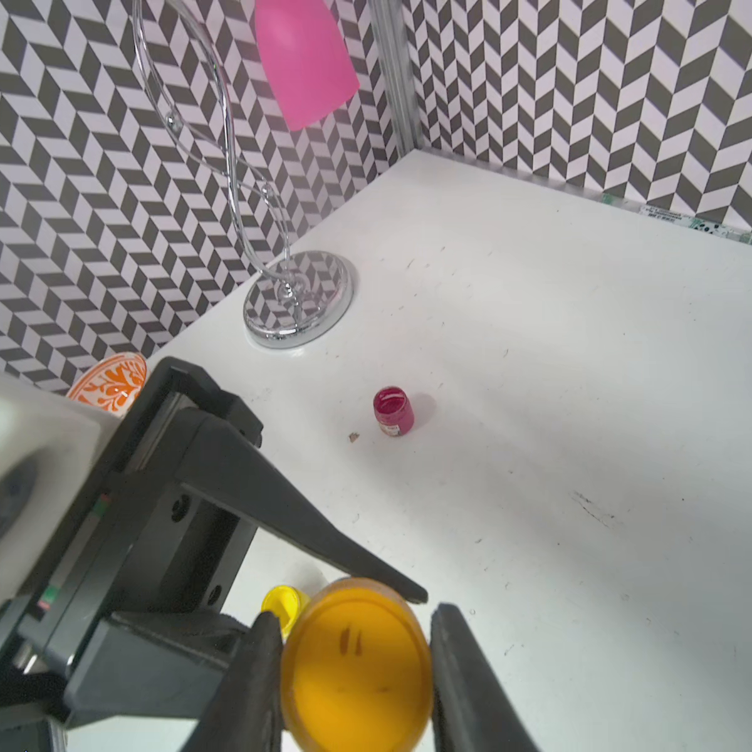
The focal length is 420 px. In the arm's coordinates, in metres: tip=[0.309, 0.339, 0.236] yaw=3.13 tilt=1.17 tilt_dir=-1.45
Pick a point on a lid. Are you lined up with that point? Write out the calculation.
Lid: pixel (355, 684)
Going straight down, the gripper lands at: (354, 636)
Error right in the image ≈ 0.000 m
Error up in the image ≈ -0.008 m
Image right, in the arm's axes = (cos(yaw), sin(yaw)) = (cos(3.13), sin(3.13)) = (-1.000, 0.012)
Image up, in the arm's axes = (-sin(yaw), cos(yaw)) = (-0.012, -1.000)
Move = error right × image right + error up × image up = 0.000 × (-1.000, 0.012) + (-0.008) × (-0.012, -1.000) = (0.000, 0.008) m
Goal = tip + move = (0.309, 0.339) + (0.000, 0.008) = (0.309, 0.347) m
Distance to move = √(0.000² + 0.008²) = 0.008 m
Lined up (within 0.02 m)? 0.008 < 0.02, so yes
